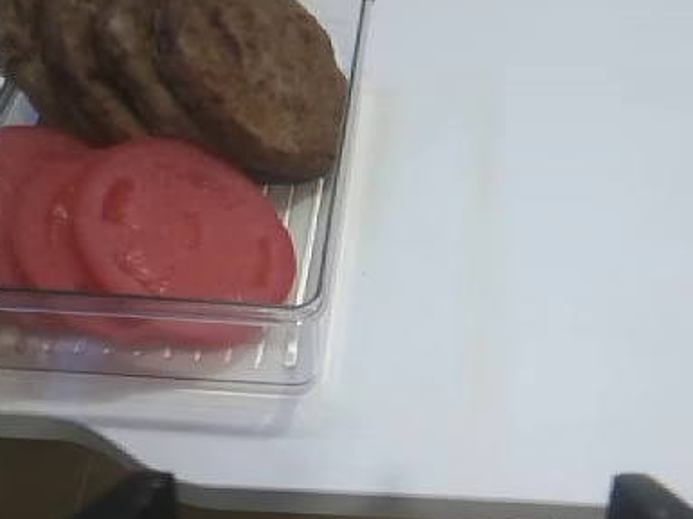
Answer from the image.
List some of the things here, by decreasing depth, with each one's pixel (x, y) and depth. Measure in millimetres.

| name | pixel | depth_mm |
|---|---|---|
| red tomato slice | [153, 217] | 309 |
| red tomato slice | [42, 231] | 292 |

